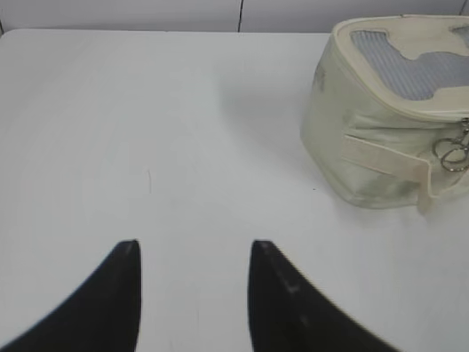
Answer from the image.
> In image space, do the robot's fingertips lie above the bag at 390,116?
No.
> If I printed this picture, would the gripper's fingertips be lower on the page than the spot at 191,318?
No.
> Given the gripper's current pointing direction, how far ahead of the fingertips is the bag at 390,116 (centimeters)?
27.5 centimeters from the fingertips.
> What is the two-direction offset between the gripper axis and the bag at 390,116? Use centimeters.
It's 17.7 centimeters to the right and 3.5 centimeters down in the gripper's frame.
